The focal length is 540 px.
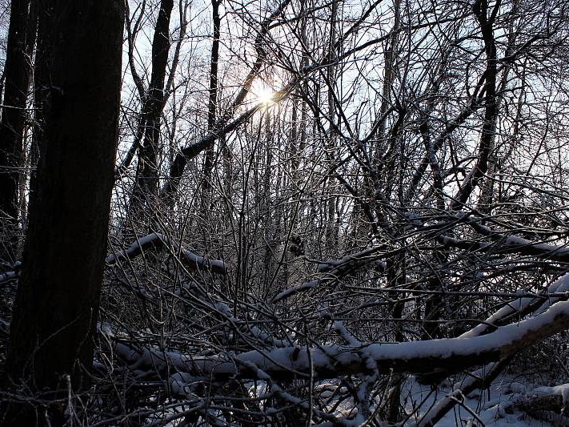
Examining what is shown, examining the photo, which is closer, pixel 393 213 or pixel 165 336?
pixel 165 336

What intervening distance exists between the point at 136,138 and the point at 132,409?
9.28 ft

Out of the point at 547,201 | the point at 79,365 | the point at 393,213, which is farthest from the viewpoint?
the point at 393,213

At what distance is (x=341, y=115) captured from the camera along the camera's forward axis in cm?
529

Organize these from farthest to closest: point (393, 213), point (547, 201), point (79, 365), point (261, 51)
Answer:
point (261, 51) → point (393, 213) → point (547, 201) → point (79, 365)

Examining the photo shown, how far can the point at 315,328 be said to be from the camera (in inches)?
145

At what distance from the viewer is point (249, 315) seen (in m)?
3.64

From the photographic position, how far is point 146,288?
4119mm

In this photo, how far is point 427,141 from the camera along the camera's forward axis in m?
5.10

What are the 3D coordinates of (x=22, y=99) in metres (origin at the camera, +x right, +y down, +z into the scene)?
(-4.47, -1.94, 9.16)

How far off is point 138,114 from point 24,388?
310 cm

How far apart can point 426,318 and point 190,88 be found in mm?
4978

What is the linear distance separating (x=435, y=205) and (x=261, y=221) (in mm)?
1592

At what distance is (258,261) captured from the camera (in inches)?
215

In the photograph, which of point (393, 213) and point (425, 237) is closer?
point (425, 237)

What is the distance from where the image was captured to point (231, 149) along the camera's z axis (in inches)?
213

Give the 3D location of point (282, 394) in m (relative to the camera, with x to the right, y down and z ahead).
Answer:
(-0.01, 0.92, 2.76)

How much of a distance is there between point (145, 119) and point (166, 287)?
109 inches

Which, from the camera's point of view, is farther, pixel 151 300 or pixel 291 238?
pixel 291 238

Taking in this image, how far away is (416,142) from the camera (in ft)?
17.3

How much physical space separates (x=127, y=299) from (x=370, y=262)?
2.12m

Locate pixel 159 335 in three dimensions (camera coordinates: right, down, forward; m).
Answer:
(-0.72, 0.70, 3.10)

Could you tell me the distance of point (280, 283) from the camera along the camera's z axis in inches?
207
